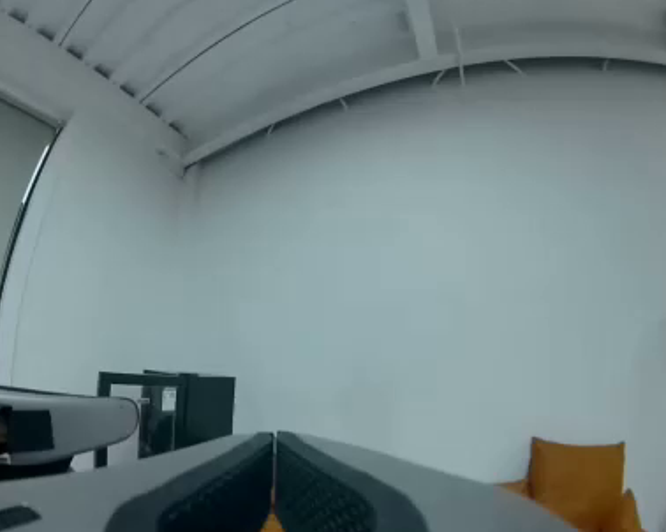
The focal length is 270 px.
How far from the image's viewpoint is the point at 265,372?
1252mm

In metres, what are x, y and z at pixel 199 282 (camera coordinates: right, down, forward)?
(-0.861, 0.096, 1.592)

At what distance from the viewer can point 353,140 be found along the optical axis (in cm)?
153.8

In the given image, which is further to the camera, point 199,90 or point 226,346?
point 199,90

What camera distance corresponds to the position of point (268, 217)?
1.562 m

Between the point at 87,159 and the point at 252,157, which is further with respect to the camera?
the point at 252,157

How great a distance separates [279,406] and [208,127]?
2.036 m

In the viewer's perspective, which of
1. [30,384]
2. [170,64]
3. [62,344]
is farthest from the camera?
[170,64]

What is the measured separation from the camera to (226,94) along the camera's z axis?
1.617m

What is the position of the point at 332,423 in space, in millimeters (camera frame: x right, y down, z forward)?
(20, 695, 1071)

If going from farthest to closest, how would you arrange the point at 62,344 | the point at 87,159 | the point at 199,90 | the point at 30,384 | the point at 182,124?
the point at 182,124 > the point at 199,90 > the point at 87,159 > the point at 62,344 > the point at 30,384

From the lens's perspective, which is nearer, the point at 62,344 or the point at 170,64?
the point at 62,344

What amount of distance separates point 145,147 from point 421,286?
2028mm

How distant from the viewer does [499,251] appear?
1101 millimetres

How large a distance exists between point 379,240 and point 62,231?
1690mm

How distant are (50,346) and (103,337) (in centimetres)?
31.1

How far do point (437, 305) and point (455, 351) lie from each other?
0.650 ft

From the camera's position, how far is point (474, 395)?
94.9cm

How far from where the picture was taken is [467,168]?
4.138 feet

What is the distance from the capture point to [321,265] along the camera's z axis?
1.344 meters

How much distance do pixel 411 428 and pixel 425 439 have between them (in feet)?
0.234

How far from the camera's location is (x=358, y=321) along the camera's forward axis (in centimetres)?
119.4

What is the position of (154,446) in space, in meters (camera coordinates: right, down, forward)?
(-0.710, 0.742, 0.779)
